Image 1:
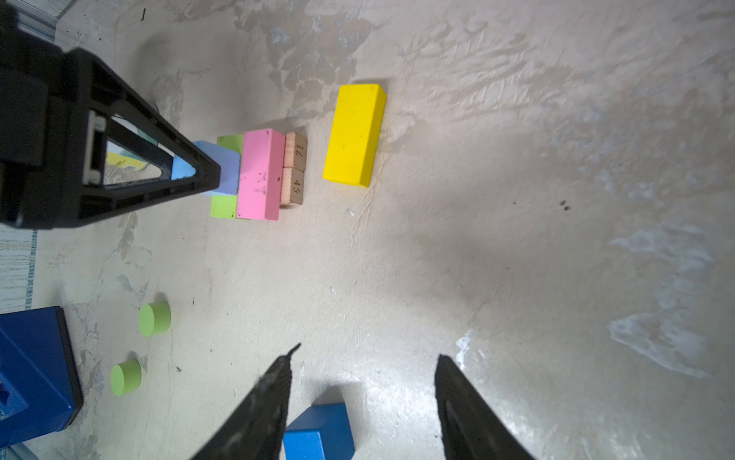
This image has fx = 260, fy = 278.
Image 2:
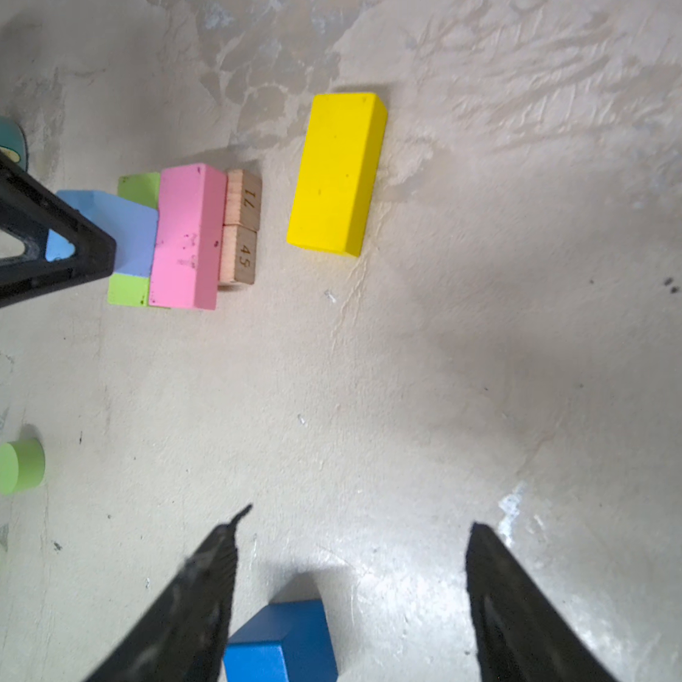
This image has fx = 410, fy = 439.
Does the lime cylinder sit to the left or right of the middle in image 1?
Left.

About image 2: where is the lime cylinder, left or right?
Left.

